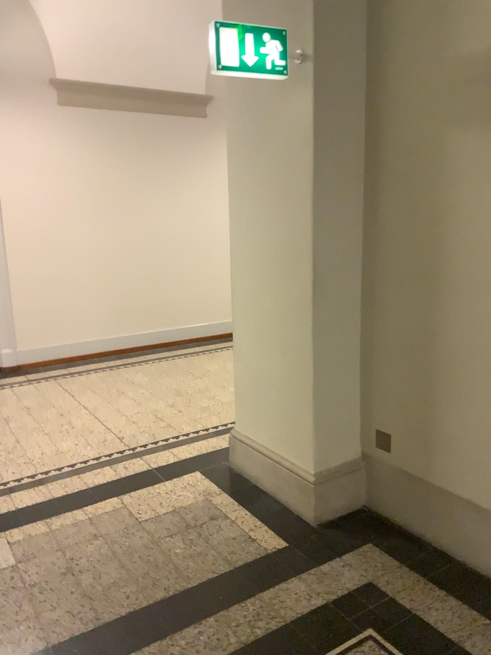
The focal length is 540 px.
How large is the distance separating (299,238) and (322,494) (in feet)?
4.23

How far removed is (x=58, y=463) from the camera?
3510 millimetres

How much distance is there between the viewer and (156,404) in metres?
4.48

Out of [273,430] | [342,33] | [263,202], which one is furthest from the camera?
[273,430]

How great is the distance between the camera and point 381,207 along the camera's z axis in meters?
2.59

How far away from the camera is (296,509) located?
285 cm

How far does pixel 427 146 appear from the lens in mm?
2322

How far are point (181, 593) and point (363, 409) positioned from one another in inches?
50.3

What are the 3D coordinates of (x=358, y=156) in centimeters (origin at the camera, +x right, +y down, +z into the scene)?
(54, -79, 259)

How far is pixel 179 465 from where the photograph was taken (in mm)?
3426

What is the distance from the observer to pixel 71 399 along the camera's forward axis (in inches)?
183

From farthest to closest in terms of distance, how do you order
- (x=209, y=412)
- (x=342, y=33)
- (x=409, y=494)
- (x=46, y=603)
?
(x=209, y=412) → (x=409, y=494) → (x=342, y=33) → (x=46, y=603)

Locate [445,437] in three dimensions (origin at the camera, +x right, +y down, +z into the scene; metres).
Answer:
(0.91, 0.53, 2.45)

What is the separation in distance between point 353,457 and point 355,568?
621 millimetres

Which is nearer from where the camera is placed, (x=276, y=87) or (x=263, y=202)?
(x=276, y=87)

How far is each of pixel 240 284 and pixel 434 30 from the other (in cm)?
153

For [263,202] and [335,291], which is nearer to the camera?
[335,291]

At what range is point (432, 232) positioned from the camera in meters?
2.36

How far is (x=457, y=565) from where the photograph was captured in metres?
2.37

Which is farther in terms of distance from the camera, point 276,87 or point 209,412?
point 209,412

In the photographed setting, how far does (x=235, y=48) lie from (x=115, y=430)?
2776mm

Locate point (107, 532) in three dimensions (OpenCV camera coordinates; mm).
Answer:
(-688, 1064, 2717)

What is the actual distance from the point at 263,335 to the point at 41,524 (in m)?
1.53
